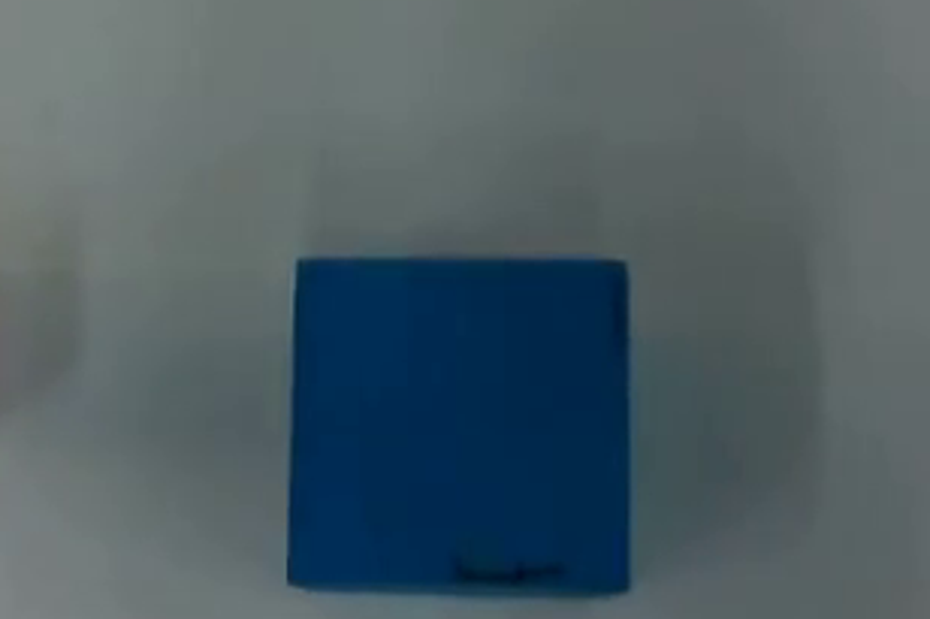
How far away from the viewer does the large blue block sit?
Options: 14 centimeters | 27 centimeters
27 centimeters
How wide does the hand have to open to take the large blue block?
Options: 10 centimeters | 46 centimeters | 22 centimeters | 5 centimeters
5 centimeters
